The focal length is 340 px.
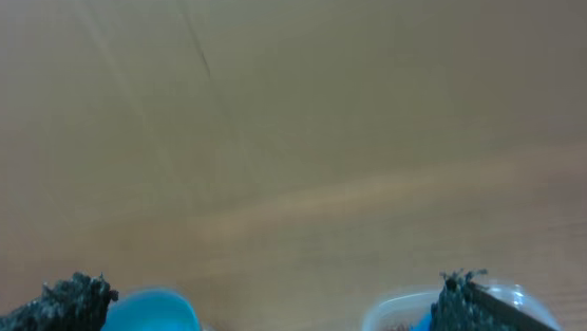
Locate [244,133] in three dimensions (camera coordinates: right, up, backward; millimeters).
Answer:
(-81, 52, -559)

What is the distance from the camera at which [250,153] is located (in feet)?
1.910

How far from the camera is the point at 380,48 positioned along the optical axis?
0.478 meters

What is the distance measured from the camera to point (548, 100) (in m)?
0.523

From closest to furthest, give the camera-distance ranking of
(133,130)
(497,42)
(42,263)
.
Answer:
(497,42)
(133,130)
(42,263)

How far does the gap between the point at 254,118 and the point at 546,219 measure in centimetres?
41.6

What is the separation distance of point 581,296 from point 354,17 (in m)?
0.402

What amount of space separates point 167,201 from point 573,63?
2.232 ft

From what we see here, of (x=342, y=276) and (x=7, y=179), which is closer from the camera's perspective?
(x=342, y=276)

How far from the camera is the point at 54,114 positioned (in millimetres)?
540

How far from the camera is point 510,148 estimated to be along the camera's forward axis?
0.560m

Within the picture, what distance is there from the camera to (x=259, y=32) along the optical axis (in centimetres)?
46.5

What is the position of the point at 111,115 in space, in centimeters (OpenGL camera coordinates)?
(-29.7, 8.1, -54.1)

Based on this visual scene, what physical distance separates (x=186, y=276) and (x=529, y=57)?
1.939ft

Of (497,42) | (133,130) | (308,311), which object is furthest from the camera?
(133,130)

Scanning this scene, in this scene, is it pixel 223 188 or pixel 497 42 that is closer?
pixel 497 42

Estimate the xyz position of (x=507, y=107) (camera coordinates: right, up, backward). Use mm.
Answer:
(320, 87, -528)

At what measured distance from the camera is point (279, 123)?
547mm

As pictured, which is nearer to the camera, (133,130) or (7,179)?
(133,130)

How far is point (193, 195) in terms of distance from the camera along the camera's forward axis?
25.07 inches

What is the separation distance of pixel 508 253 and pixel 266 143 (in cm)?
36.5

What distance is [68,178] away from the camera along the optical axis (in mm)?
617

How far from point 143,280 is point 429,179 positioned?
0.495m
